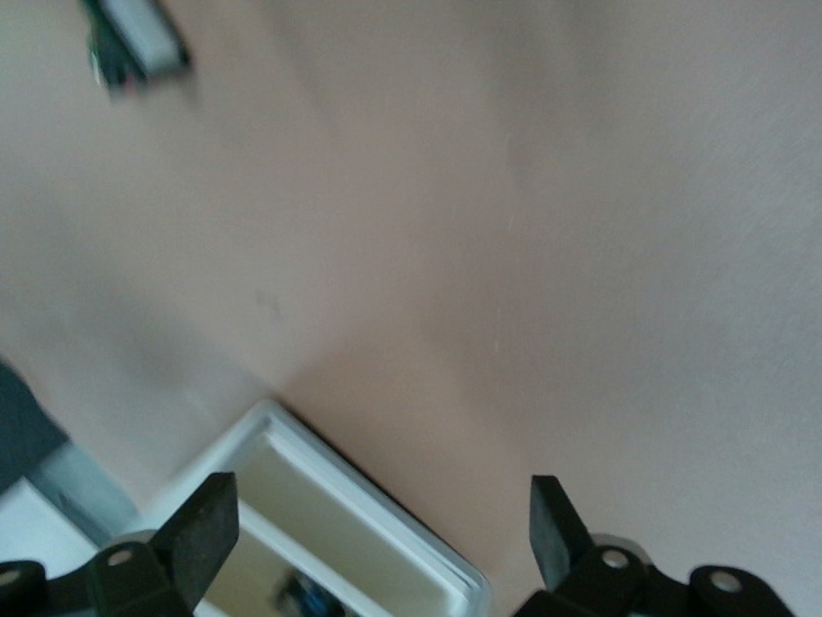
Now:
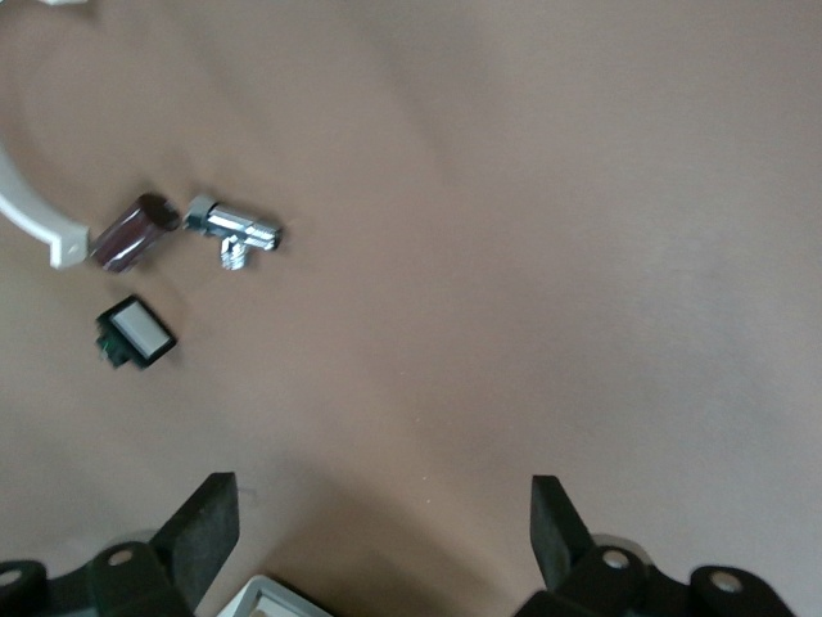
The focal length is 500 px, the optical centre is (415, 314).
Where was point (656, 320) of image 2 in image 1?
out of view
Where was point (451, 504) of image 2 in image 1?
[521, 351]
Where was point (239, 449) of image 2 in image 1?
[261, 236]
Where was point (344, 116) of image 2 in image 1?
out of view
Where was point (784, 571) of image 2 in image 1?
out of view
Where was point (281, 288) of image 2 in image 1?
out of view
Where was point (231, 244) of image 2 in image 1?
out of view
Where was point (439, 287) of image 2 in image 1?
out of view
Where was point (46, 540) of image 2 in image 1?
[53, 323]
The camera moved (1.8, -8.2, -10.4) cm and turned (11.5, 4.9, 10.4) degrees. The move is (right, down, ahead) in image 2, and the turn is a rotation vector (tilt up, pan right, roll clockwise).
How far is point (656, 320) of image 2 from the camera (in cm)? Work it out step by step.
Match in image 1: out of view, so can't triangulate
Depth ≈ 29.9 cm
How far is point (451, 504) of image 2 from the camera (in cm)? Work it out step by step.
Match in image 1: (521, 351)
Lens distortion: small
Without the rotation = (521, 351) rotated by (-11.5, -4.9, -10.4) degrees = (494, 436)
Parallax in y = 436 - 504 = -68 px
Pixels from centre = 436 - 314 = 122 px
Depth = (focal length × move down - pixels from centre × move ahead) / parallax = (500 × (-8.2) - 122 × (-10.4)) / (-68) = (-4100 - (-1268.8)) / (-68) = -2831.2 / (-68) = 41.6 cm
